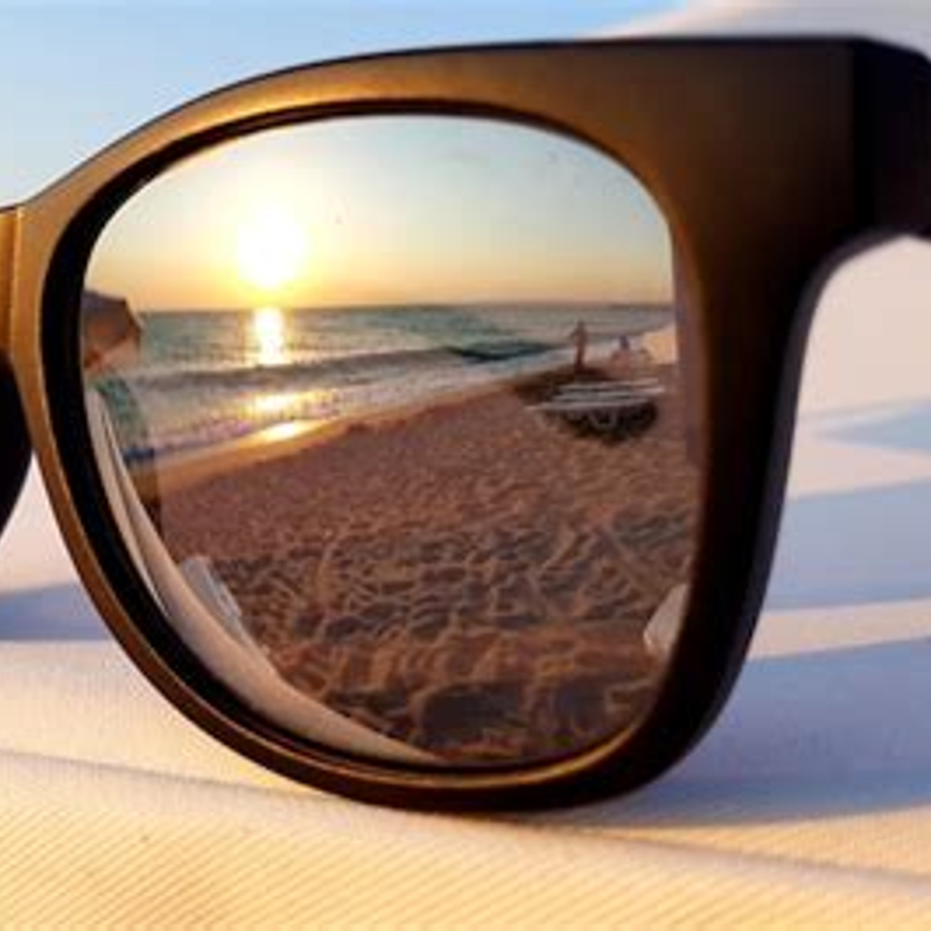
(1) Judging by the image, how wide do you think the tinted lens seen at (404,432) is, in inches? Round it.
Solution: 2 inches
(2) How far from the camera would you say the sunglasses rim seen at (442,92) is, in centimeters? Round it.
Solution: Depth: 17 centimeters.
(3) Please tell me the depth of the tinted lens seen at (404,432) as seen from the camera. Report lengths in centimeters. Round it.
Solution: Around 19 centimeters.
